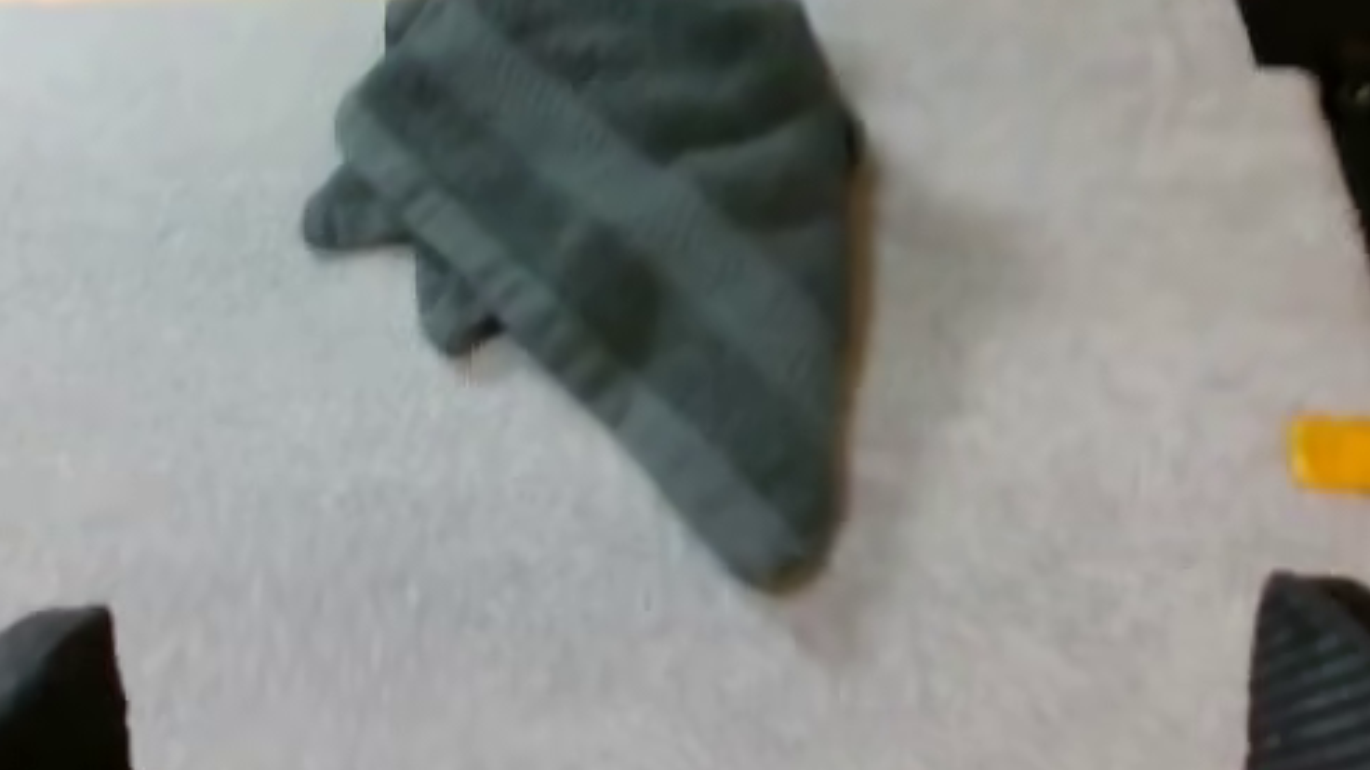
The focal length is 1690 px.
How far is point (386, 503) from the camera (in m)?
0.566
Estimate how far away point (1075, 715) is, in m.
0.466
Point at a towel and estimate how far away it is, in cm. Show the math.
Location: (601, 129)
Edges: (541, 365), (804, 22)
Size in the image = √((804 − 541)² + (365 − 22)²) = 432 px
Actual size ≈ 16.1 cm
Distance = focal length × actual size ÷ size in the image = 1690 × 16.1 ÷ 432 = 63.0 cm
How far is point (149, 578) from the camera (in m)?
0.551
